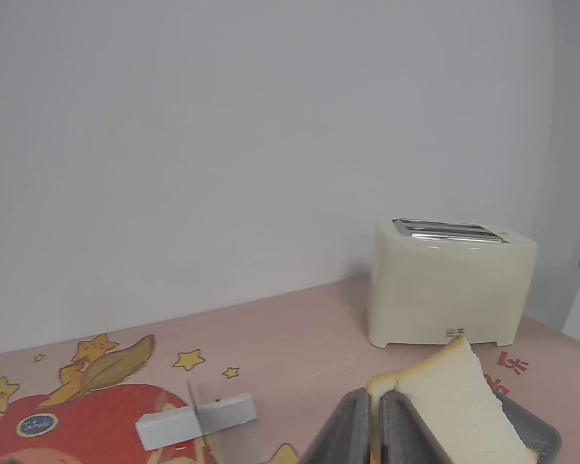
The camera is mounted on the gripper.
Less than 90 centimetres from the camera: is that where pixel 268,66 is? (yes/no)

yes

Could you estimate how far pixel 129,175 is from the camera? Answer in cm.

33.9 centimetres

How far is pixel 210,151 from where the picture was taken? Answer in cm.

37.7 centimetres

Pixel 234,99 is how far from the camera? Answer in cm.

35.9 centimetres

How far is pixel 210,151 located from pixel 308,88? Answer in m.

0.172 metres

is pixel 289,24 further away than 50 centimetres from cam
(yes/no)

no

